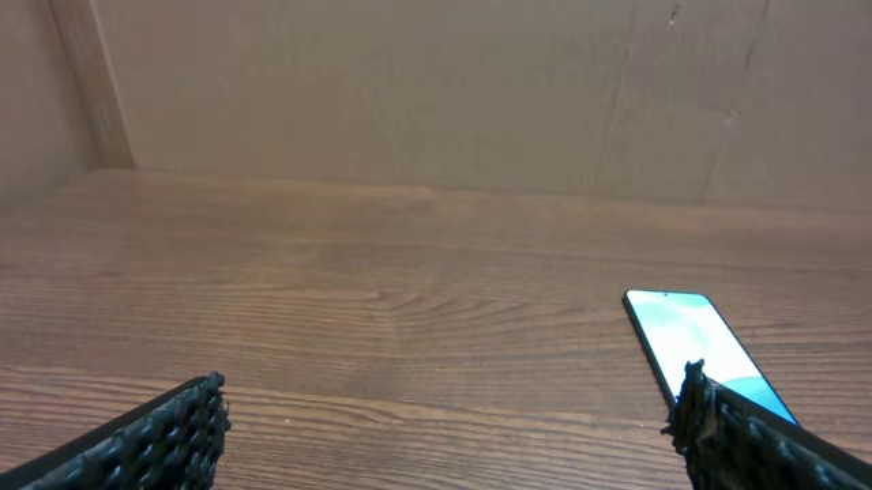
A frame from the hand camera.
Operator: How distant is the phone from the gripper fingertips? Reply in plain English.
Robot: Roughly 33.9 centimeters.
